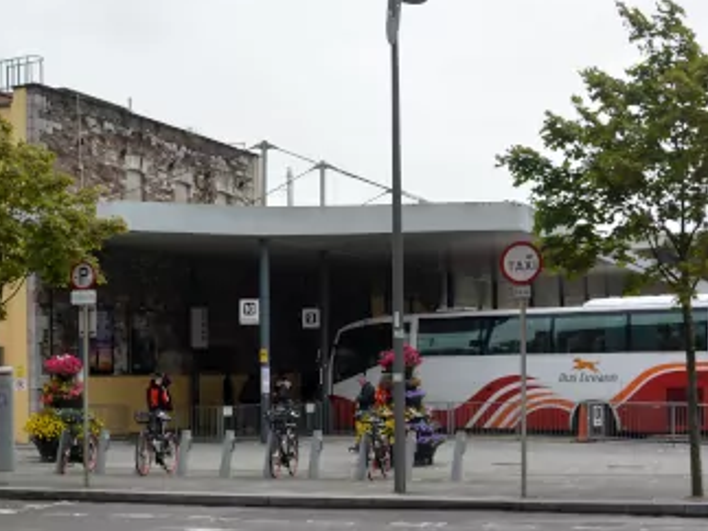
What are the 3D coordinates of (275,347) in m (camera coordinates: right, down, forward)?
(-2.60, 2.71, 43.42)

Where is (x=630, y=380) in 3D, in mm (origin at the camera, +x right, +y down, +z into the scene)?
(6298, 2625, 30455)

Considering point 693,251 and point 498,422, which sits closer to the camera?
point 693,251

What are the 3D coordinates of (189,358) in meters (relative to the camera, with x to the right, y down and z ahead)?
(-4.68, 2.65, 37.45)

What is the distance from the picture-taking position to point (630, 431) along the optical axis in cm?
2948

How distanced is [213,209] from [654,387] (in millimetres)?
10735

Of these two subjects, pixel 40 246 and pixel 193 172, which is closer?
pixel 40 246

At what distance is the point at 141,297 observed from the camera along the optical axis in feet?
114

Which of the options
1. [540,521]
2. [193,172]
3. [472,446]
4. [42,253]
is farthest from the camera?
[193,172]

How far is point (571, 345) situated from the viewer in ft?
103

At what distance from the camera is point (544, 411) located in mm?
31645

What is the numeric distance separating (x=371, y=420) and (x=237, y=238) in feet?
33.9

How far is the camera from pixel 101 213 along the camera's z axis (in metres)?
28.6

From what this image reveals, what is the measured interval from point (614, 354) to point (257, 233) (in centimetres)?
868

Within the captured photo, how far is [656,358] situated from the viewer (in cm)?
3019

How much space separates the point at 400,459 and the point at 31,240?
22.0ft

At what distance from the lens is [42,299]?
30.5 metres

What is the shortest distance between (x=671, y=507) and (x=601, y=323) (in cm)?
1471

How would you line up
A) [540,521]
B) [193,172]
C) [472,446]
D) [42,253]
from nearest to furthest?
[540,521]
[42,253]
[472,446]
[193,172]

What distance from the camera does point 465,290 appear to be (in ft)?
160

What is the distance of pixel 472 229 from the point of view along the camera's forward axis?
29833 millimetres

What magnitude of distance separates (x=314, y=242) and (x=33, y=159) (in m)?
12.5

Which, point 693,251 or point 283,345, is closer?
point 693,251
